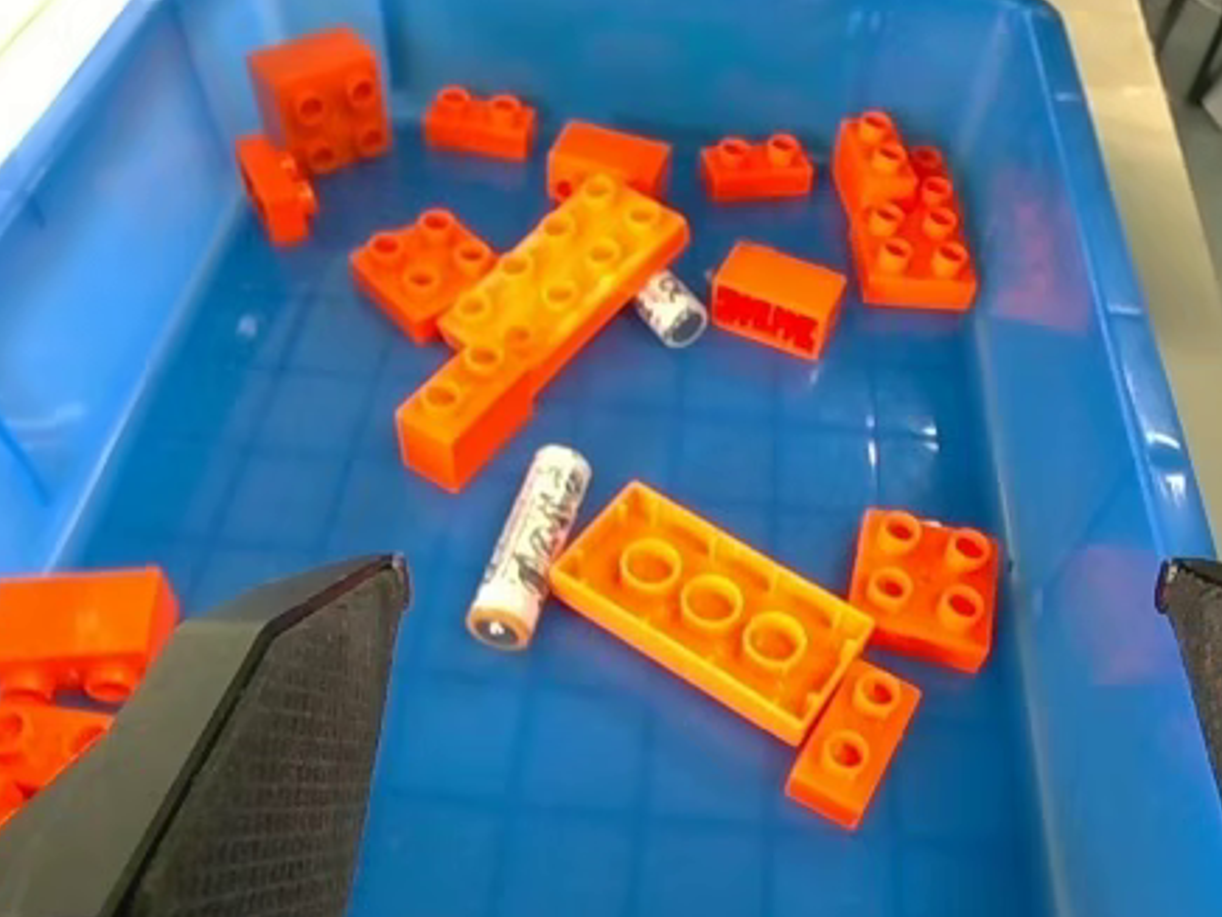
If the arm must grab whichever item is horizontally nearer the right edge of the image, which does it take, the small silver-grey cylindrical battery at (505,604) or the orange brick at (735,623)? the orange brick
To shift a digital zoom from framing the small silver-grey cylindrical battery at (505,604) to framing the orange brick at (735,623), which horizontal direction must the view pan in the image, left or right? right
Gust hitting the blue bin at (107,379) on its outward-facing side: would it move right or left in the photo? right
